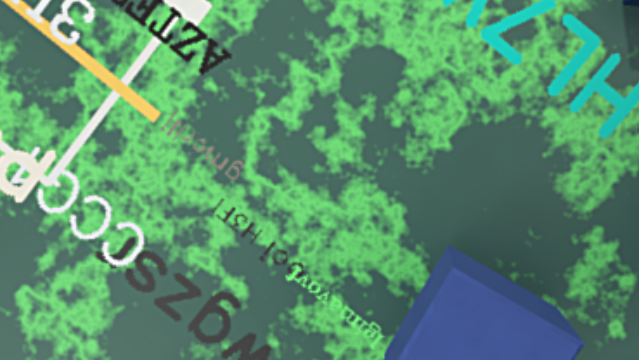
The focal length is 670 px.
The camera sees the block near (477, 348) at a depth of 6 inches.
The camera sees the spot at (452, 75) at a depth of 7 inches.
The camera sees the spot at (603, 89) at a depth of 7 inches.
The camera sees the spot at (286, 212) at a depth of 8 inches.
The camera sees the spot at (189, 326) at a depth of 8 inches.
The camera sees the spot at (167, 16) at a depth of 8 inches.
